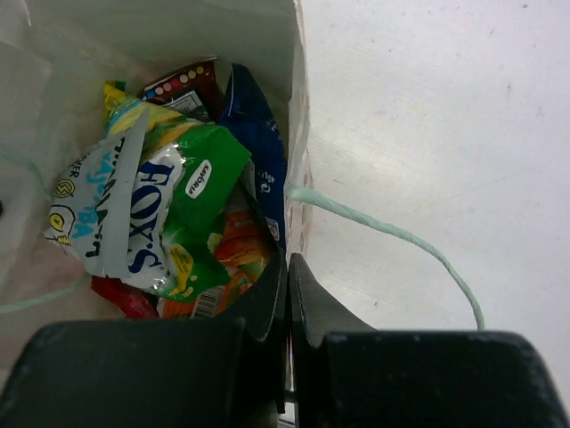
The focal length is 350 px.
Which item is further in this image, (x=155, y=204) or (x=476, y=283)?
(x=476, y=283)

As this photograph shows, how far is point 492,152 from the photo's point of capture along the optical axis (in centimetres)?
37.3

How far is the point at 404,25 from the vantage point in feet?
1.157

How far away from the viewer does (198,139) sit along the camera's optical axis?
169mm

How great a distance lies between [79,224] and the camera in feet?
0.612

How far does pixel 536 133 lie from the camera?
37.2 centimetres

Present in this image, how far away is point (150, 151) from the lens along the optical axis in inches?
6.97

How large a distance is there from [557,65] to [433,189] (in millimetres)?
182

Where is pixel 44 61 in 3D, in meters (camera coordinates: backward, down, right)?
(-0.179, -0.082, -0.128)

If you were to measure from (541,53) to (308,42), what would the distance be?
0.244 m

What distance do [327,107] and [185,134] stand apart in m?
0.219

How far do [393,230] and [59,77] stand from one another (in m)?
0.316

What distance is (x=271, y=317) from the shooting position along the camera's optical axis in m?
0.081

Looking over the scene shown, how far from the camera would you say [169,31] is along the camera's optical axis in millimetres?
205

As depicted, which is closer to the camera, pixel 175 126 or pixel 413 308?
pixel 175 126

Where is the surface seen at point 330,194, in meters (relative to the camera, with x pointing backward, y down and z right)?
(-0.371, -0.026, 0.041)
